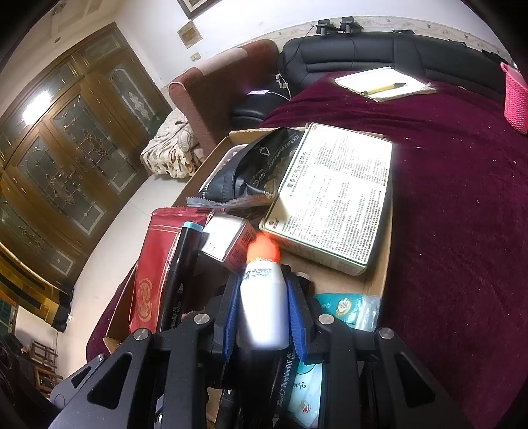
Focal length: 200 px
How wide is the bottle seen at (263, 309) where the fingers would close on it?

Best guess: 2.5 cm.

